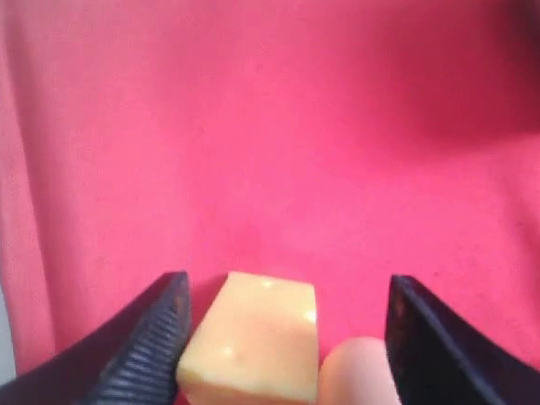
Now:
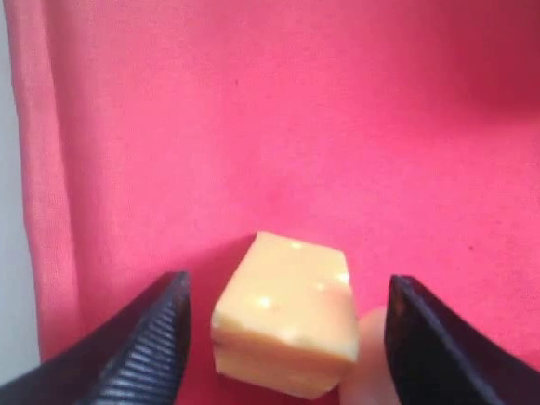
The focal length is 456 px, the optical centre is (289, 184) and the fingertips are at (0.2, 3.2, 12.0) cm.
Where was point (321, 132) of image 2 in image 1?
[285, 172]
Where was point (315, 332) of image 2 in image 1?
[278, 376]
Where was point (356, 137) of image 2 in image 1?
[319, 175]
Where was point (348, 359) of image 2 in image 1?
[308, 403]
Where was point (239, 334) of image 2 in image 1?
[204, 384]
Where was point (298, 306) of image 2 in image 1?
[261, 352]
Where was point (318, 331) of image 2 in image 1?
[281, 375]
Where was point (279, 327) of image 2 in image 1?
[242, 375]
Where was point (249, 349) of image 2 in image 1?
[215, 396]
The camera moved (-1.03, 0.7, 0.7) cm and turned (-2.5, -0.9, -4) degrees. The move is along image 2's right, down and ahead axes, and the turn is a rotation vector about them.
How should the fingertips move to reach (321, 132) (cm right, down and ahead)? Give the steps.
Match in image 1: (285, 172)
Lens distortion: small
Without the rotation = (285, 172) rotated by (2.5, 0.9, 4) degrees = (294, 152)
Shift in x = 294 - 321 = -27 px
Pixels from centre = 294 - 289 = 5 px
Depth = (focal length * move right - pixels from centre * move ahead) / shift = (456 * (-1.03) - 5 * 0.7) / (-27) = (-469.68 - 3.5) / (-27) = -473.18 / (-27) = 17.5 cm
Right of the camera = (x - centre x) * depth / focal length = (321 - 289) * 17.5 / 456 = 1.2 cm
Down from the camera = (y - centre y) * depth / focal length = (132 - 184) * 17.5 / 456 = -2.0 cm
Offset = (right, down, depth) - fingertips = (1.2, -2.0, 17.5) - (0.2, 3.2, 12.0) = (1.0, -5.2, 5.5) cm
Is that point where the fingertips would close? no
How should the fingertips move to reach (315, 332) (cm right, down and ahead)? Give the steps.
Match in image 1: (278, 376)
Lens distortion: small
Without the rotation = (278, 376) rotated by (2.5, 0.9, 4) degrees = (273, 352)
Shift in x = 273 - 315 = -42 px
Pixels from centre = 273 - 289 = -16 px
Depth = (focal length * move right - pixels from centre * move ahead) / shift = (456 * (-1.03) - (-16) * 0.7) / (-42) = (-469.68 - (-11.2)) / (-42) = -458.48 / (-42) = 10.9 cm
Right of the camera = (x - centre x) * depth / focal length = (315 - 289) * 10.9 / 456 = 0.6 cm
Down from the camera = (y - centre y) * depth / focal length = (332 - 184) * 10.9 / 456 = 3.5 cm
Offset = (right, down, depth) - fingertips = (0.6, 3.5, 10.9) - (0.2, 3.2, 12.0) = (0.4, 0.3, -1.1) cm
Is that point where the fingertips would close? yes
